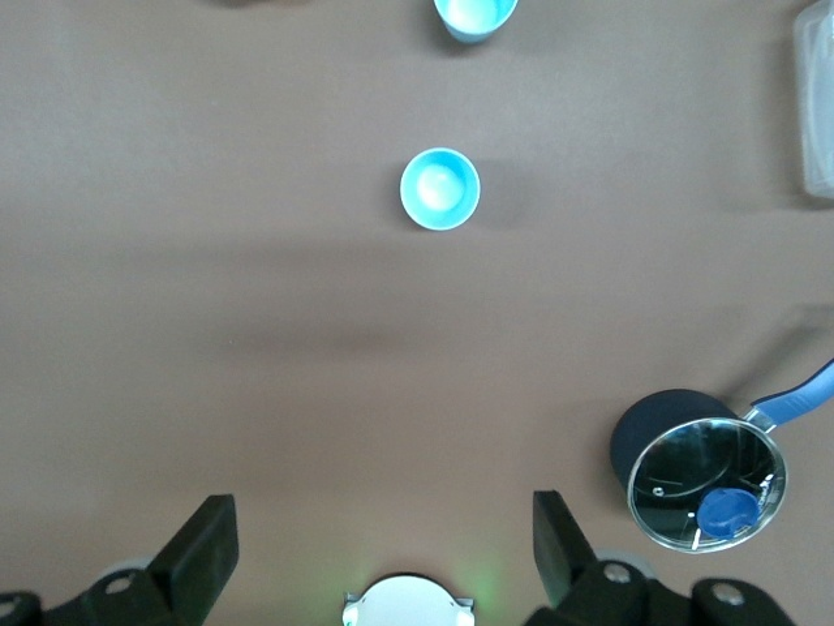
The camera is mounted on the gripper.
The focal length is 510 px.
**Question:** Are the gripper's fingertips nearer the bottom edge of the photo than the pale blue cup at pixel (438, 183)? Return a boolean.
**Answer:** true

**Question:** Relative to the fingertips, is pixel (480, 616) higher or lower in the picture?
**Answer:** lower

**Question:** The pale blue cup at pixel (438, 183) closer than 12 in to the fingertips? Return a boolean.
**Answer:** false

